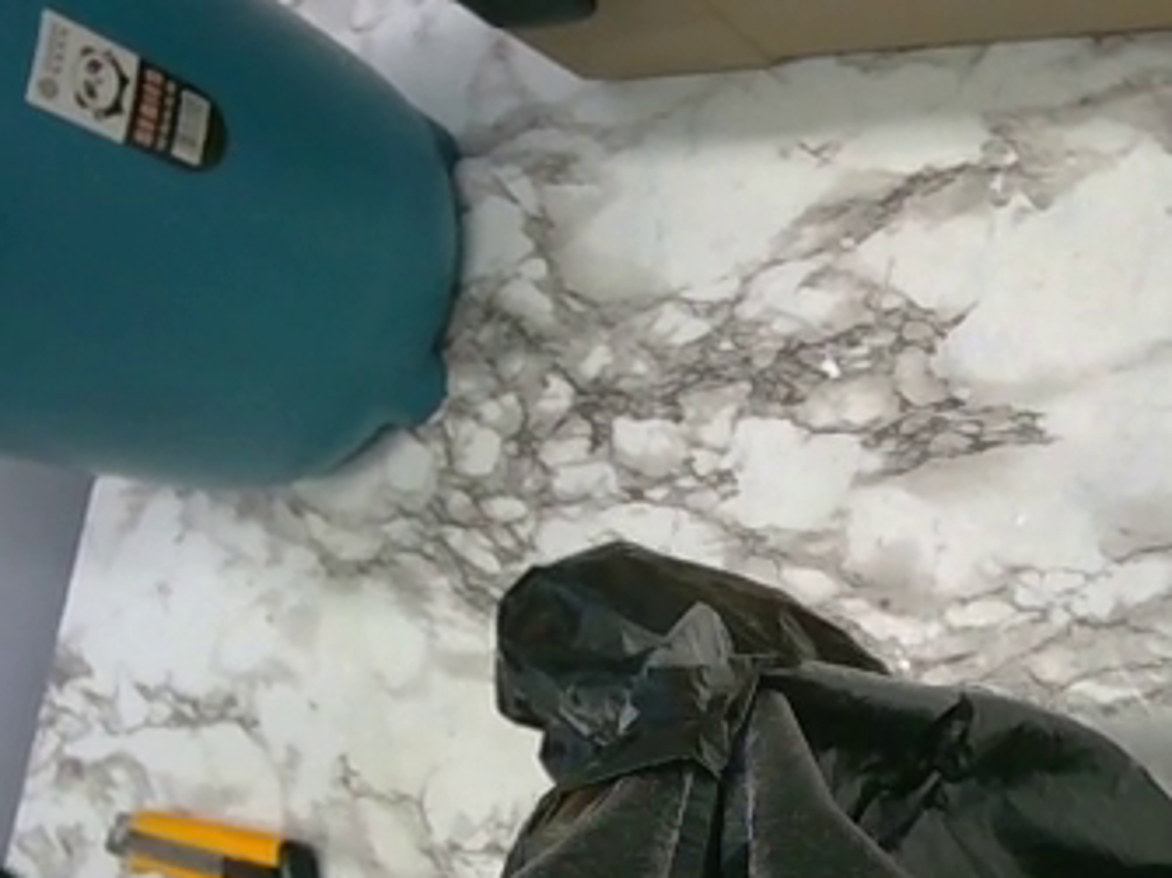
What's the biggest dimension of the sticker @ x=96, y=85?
Around 6.6 centimeters long.
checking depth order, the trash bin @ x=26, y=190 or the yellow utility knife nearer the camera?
The nearer one is the trash bin.
